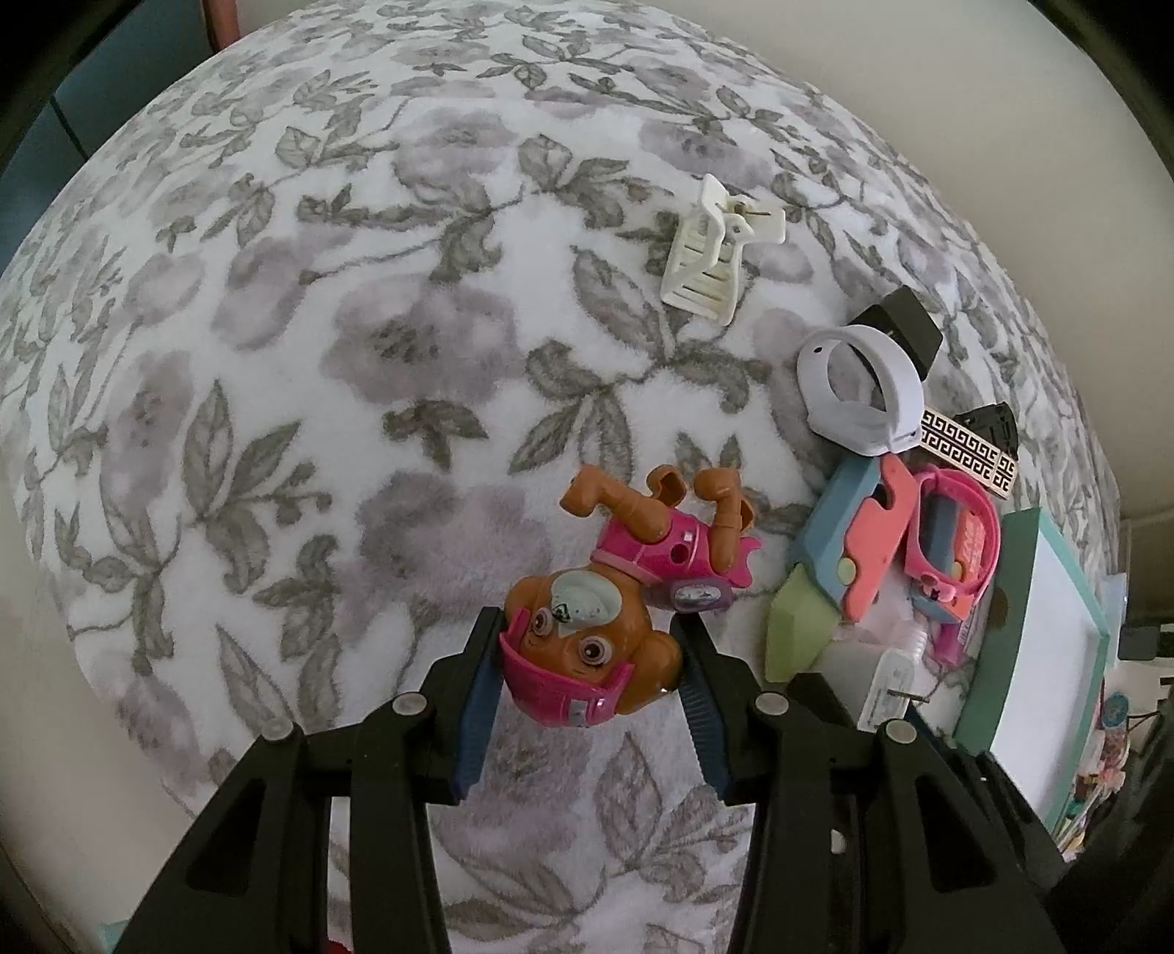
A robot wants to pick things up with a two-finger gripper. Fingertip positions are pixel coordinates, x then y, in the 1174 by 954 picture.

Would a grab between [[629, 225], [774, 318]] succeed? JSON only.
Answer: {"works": true}

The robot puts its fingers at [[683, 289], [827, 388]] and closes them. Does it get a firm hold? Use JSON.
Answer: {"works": false, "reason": "blocked"}

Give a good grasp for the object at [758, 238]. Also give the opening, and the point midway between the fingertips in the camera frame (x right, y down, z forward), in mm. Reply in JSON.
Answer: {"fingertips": [[647, 219], [769, 297]], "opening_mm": 59, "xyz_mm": [50, -99, 157]}

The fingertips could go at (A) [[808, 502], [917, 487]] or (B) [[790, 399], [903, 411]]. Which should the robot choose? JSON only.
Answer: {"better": "B", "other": "slips"}

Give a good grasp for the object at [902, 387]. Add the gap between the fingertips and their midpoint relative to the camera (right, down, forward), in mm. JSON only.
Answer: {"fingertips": [[815, 404], [876, 385]], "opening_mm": 42, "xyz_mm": [104, -44, 153]}

